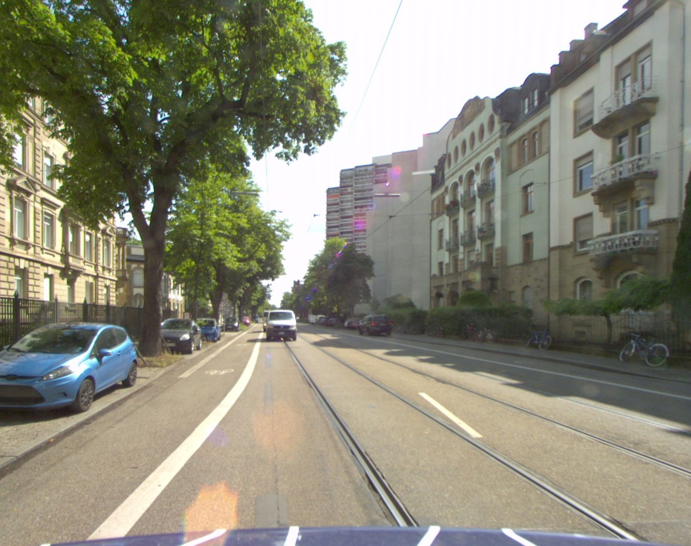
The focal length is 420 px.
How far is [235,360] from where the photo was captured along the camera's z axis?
1512cm

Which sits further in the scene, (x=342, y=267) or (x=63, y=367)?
(x=342, y=267)

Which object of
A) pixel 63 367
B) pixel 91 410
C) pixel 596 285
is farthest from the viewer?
pixel 596 285

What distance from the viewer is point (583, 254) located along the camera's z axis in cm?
2612

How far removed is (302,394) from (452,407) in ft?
9.71

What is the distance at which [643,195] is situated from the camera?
21990 millimetres

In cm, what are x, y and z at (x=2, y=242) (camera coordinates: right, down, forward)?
(-1765, -160, 1960)

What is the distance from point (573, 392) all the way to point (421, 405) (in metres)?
4.19

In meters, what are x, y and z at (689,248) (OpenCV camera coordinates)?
(10.07, -0.61, 13.91)

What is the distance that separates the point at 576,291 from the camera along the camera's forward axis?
2661cm

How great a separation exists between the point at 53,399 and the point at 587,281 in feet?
90.5

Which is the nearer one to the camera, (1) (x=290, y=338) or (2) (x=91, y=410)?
(2) (x=91, y=410)

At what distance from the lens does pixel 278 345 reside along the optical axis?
72.4 ft

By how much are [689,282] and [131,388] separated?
15877 millimetres

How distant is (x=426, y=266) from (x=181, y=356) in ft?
138

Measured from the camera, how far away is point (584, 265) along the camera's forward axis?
26.1 m

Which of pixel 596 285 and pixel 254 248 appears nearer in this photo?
pixel 596 285

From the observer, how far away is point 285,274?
5695cm

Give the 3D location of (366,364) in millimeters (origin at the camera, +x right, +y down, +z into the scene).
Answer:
(624, 3093, 13742)

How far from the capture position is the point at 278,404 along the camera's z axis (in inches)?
291

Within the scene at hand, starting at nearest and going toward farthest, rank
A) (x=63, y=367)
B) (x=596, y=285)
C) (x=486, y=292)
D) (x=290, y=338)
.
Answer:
(x=63, y=367) → (x=596, y=285) → (x=290, y=338) → (x=486, y=292)

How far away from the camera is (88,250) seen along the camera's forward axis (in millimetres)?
30866

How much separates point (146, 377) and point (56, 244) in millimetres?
20691
